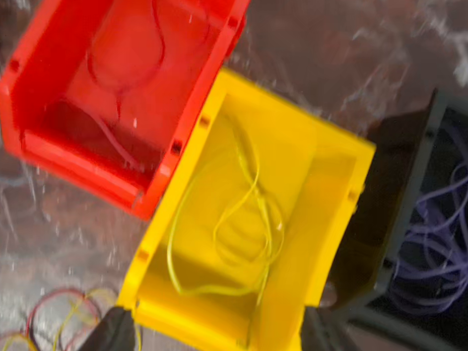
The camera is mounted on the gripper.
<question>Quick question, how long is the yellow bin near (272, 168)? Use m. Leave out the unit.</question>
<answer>0.182</answer>
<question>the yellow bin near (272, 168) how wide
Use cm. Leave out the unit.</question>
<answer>11.9</answer>
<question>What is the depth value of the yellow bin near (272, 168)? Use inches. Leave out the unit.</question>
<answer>12.0</answer>
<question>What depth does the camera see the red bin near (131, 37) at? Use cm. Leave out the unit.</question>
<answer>30.0</answer>
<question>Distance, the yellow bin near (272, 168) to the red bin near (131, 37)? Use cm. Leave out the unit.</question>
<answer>16.6</answer>
